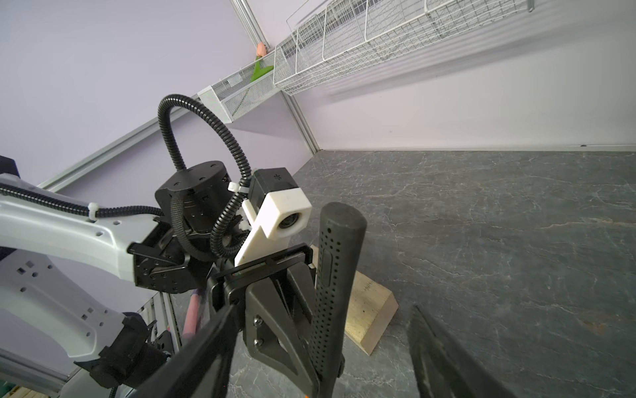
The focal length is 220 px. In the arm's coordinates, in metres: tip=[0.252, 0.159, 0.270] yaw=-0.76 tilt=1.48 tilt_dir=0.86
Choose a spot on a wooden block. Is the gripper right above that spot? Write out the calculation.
Wooden block: at (368, 302)
Going straight down, the gripper lands: below the image
Offset right in the image ≈ -0.030 m
Offset up in the image ≈ 0.145 m
Image right, in the arm's axes = (cos(yaw), sin(yaw)) = (cos(-0.76), sin(-0.76)) = (0.725, -0.689)
Image up, in the arm's axes = (-sin(yaw), cos(yaw)) = (0.689, 0.725)
Move = offset right * image right + offset up * image up = -0.030 * (0.725, -0.689) + 0.145 * (0.689, 0.725) = (0.078, 0.126) m
Target = tip + move = (0.252, 0.159) + (0.078, 0.126) = (0.330, 0.285) m
Length of the move = sqrt(0.078^2 + 0.126^2) = 0.148 m
Lined up (within 0.02 m)? 0.148 >= 0.02, so no
